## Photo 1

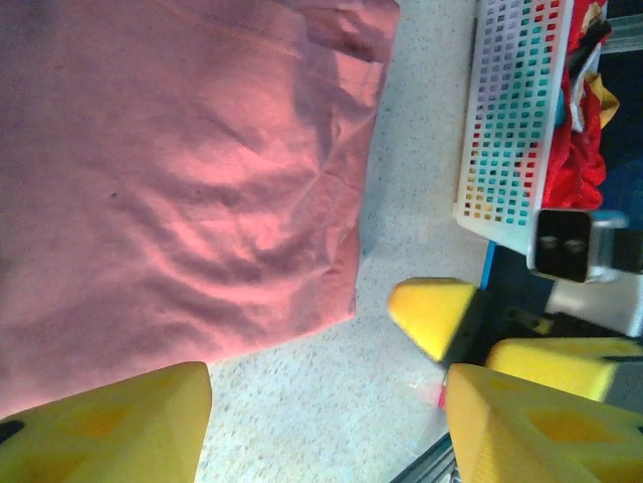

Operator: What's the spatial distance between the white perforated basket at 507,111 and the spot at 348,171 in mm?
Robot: 256 mm
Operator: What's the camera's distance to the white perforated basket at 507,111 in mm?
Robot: 427 mm
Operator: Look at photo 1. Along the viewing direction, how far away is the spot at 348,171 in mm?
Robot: 278 mm
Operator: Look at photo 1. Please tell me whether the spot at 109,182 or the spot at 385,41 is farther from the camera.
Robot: the spot at 385,41
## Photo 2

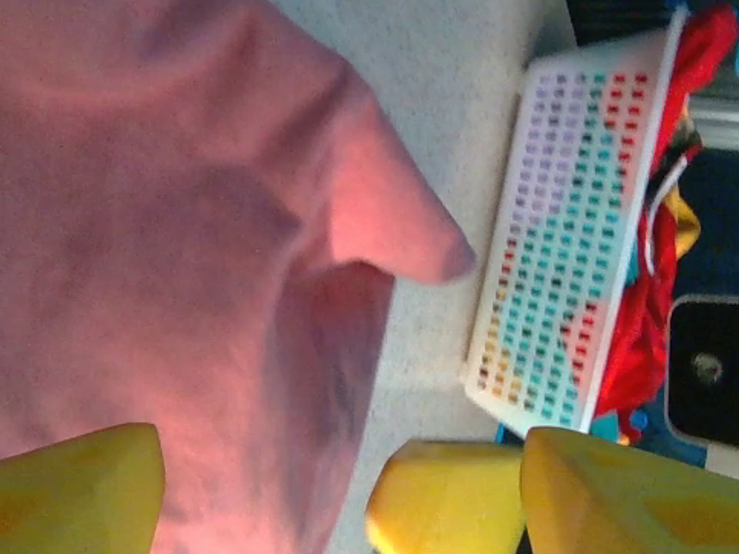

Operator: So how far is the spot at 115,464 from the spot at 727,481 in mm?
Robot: 76 mm
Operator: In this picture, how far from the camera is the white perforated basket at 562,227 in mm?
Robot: 434 mm
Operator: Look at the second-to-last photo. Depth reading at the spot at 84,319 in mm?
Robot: 159 mm
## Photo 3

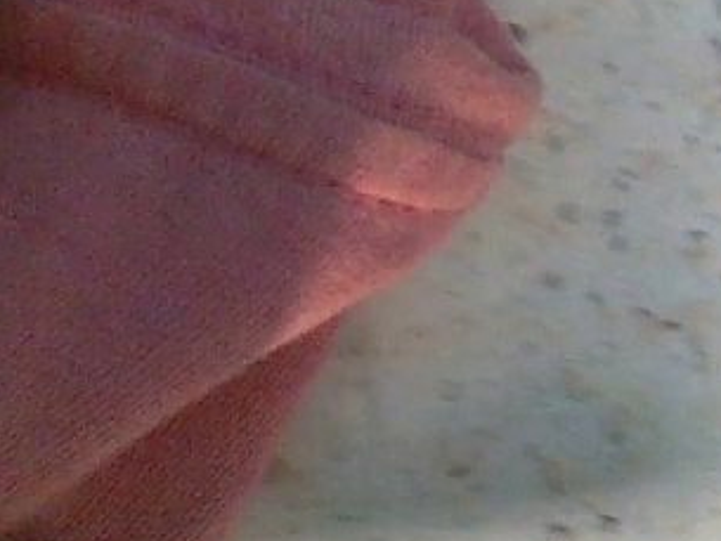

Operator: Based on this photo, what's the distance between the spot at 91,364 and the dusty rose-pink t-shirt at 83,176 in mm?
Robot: 17 mm
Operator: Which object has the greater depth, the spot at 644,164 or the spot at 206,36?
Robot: the spot at 644,164
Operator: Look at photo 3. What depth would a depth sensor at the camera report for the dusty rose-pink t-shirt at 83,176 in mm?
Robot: 83 mm
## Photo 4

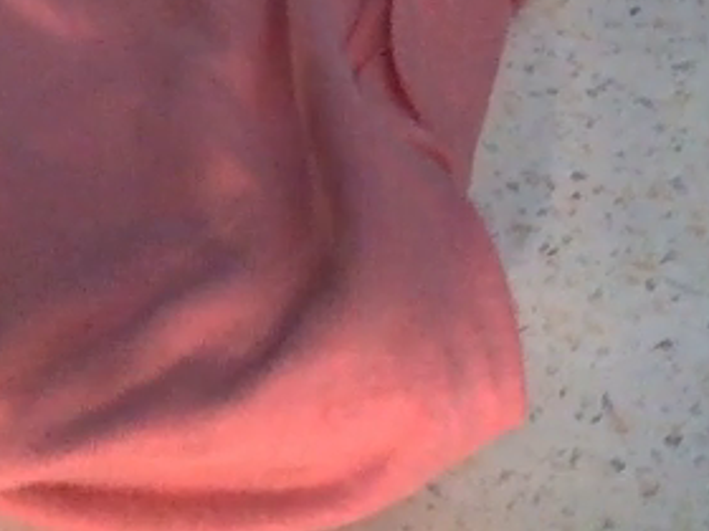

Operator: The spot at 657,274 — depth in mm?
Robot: 224 mm
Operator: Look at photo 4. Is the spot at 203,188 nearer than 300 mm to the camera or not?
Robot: yes
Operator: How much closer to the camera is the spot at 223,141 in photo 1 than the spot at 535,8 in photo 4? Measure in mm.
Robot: 93 mm
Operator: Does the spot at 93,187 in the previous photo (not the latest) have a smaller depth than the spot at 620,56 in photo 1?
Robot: yes
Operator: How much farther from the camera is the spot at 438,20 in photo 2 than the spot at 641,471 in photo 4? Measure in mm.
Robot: 132 mm
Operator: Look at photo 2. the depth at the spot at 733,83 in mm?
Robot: 615 mm
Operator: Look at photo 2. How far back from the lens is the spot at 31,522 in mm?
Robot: 62 mm
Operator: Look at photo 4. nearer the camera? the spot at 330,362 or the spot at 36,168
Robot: the spot at 330,362
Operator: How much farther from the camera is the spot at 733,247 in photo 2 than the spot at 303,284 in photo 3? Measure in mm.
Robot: 585 mm
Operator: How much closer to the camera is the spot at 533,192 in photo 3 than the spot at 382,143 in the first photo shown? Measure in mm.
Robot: 246 mm
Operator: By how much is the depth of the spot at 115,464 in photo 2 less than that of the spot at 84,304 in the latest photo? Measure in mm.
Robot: 81 mm
